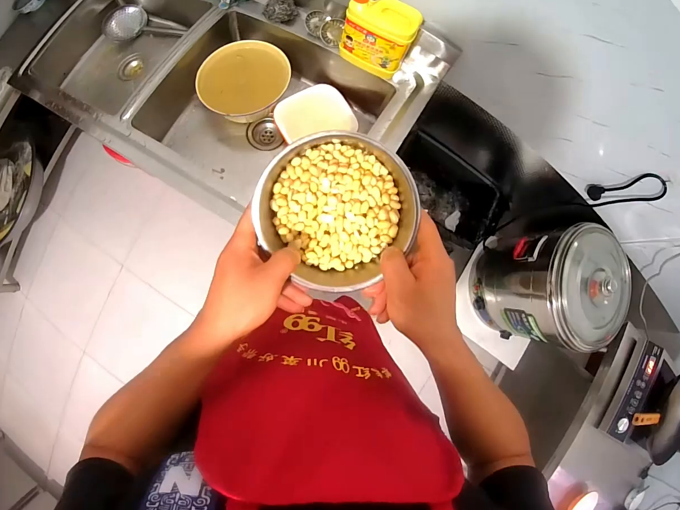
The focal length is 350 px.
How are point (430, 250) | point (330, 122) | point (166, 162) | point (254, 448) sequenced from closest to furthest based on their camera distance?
point (254, 448)
point (430, 250)
point (166, 162)
point (330, 122)

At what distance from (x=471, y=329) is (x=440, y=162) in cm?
63.1

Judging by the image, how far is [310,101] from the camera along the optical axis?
84.8 cm

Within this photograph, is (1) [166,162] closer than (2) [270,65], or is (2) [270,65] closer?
(1) [166,162]

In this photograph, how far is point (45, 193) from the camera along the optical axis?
1188 mm

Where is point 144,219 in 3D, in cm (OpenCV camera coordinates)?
(-84.3, -16.9, 132.7)

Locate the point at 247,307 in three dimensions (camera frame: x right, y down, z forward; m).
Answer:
(-0.081, 0.046, 0.294)

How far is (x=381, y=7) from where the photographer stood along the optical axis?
1.762 feet

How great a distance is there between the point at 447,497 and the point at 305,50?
3.367 ft

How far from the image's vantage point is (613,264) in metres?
0.818

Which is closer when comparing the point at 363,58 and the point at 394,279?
the point at 394,279

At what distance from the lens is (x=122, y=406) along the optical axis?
270 mm

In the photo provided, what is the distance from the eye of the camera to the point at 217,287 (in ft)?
1.004

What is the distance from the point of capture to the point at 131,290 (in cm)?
136.9

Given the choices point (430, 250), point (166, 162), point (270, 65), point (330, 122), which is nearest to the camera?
point (430, 250)

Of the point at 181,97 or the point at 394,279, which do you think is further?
the point at 181,97

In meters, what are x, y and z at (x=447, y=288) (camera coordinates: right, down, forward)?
(0.100, 0.030, 0.309)

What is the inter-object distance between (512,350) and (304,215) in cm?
127.8

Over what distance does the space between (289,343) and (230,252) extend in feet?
0.429

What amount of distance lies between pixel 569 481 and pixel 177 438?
3.873ft

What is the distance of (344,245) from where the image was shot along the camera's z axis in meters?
0.369

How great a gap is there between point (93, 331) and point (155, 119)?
1168 millimetres

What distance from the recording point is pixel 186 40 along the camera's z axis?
696mm
